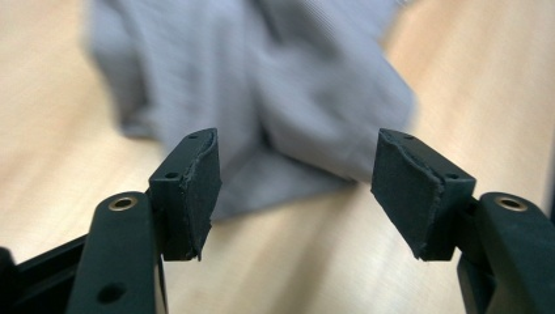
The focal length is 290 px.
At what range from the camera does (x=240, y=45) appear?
15.6 cm

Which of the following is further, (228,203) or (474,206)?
(228,203)

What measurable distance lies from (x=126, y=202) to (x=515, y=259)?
0.089m

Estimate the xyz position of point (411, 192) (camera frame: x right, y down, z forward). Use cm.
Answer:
(4.1, 1.1, 8.6)

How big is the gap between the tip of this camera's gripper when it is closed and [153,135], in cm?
12.3

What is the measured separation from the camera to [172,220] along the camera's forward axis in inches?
3.05

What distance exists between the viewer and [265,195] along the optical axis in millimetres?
177

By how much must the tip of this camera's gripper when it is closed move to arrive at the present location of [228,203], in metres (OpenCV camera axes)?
(-0.035, 0.033, 0.067)

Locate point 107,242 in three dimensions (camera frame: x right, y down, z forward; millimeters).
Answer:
(-36, 18, 60)

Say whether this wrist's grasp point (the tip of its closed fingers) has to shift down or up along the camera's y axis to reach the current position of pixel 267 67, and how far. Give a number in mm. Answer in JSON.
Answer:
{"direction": "up", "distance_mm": 45}

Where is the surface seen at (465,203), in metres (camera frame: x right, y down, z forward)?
(0.050, 0.012, 0.075)

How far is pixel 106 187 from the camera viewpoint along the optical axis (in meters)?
0.178

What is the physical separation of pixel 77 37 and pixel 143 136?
0.402 feet

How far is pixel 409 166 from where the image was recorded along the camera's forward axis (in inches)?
3.41

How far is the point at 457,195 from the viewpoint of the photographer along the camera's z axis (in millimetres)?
74

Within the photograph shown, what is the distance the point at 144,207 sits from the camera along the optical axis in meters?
0.072

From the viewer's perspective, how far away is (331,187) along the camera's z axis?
184 millimetres

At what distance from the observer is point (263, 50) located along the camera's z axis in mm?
158

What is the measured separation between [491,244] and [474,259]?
0.036ft

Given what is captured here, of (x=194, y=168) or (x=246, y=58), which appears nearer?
(x=194, y=168)

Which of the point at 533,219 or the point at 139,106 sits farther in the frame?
the point at 139,106

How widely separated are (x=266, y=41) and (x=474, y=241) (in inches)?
5.34

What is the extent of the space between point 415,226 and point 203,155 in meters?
0.068

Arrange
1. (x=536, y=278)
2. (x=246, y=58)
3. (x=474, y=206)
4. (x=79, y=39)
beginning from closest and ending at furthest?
(x=536, y=278), (x=474, y=206), (x=246, y=58), (x=79, y=39)

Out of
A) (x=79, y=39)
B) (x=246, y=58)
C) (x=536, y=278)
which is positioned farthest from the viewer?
(x=79, y=39)

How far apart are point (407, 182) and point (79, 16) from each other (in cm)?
29.9

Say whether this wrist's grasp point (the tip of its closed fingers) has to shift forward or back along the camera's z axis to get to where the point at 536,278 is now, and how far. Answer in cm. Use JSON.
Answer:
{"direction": "back", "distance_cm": 5.7}
